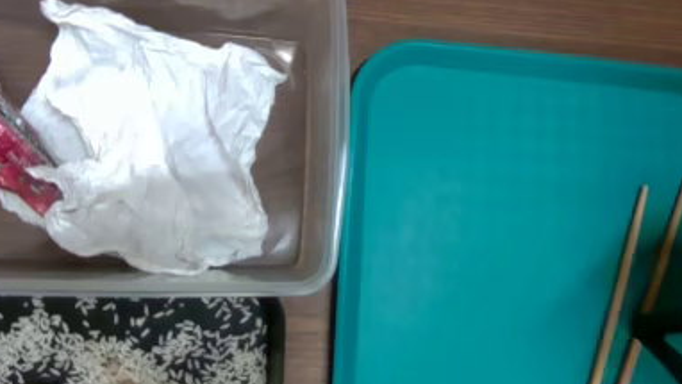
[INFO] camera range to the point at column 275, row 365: 0.382 m.
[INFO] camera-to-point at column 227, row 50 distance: 0.396 m.
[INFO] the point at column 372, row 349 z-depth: 0.393 m.
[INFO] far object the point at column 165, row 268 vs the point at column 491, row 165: The point at column 491, row 165.
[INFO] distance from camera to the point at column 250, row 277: 0.341 m.
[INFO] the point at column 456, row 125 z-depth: 0.423 m.
